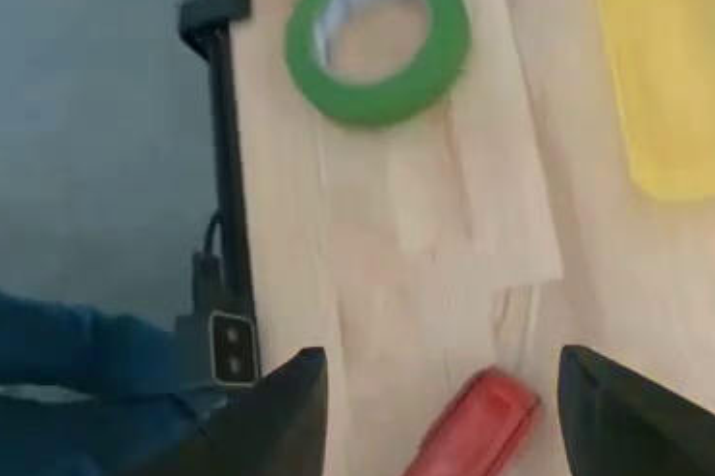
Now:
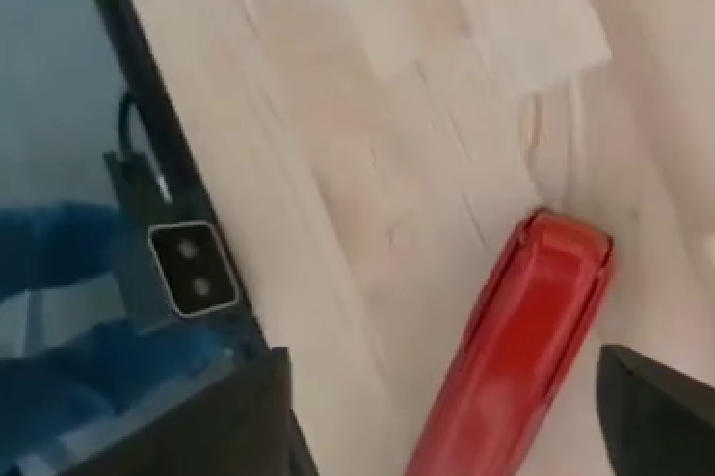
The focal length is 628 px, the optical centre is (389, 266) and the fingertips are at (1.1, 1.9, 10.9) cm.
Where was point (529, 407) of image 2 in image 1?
out of view
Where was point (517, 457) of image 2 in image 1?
out of view
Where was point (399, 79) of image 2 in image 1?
[416, 255]
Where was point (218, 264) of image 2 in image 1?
[249, 353]
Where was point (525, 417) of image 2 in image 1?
out of view
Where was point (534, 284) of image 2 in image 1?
[478, 415]
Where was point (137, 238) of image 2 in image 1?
[202, 317]
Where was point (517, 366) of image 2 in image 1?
[456, 471]
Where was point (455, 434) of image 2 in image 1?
out of view
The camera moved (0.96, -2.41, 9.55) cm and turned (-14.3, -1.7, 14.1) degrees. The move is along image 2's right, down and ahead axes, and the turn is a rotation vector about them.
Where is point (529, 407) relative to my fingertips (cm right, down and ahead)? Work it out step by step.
In image 1: out of view, so can't triangulate
Depth by eye ≈ 22.2 cm
Right of the camera = (x - centre x) * depth / focal length = (529 - 389) * 22.2 / 628 = 4.9 cm
Down from the camera = (y - centre y) * depth / focal length = (407 - 266) * 22.2 / 628 = 5.0 cm
From the fingertips = (right, down, depth) - fingertips = (4.9, 5.0, 22.2) - (1.1, 1.9, 10.9) = (3.8, 3.1, 11.3) cm
Is that point where the fingertips would close? no
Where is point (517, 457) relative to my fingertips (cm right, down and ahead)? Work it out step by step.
In image 1: out of view, so can't triangulate
Depth by eye ≈ 23.4 cm
Right of the camera = (x - centre x) * depth / focal length = (517 - 389) * 23.4 / 628 = 4.8 cm
Down from the camera = (y - centre y) * depth / focal length = (457 - 266) * 23.4 / 628 = 7.1 cm
From the fingertips = (right, down, depth) - fingertips = (4.8, 7.1, 23.4) - (1.1, 1.9, 10.9) = (3.7, 5.2, 12.5) cm
Is that point where the fingertips would close? no
